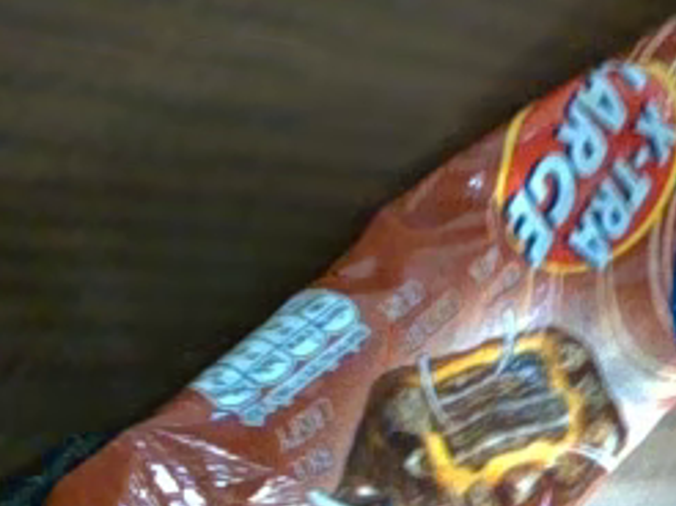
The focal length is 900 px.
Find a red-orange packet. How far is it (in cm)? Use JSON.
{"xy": [366, 466], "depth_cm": 9.6}
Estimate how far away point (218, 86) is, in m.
0.100
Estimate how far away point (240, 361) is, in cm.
9.3
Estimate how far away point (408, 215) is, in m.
0.112
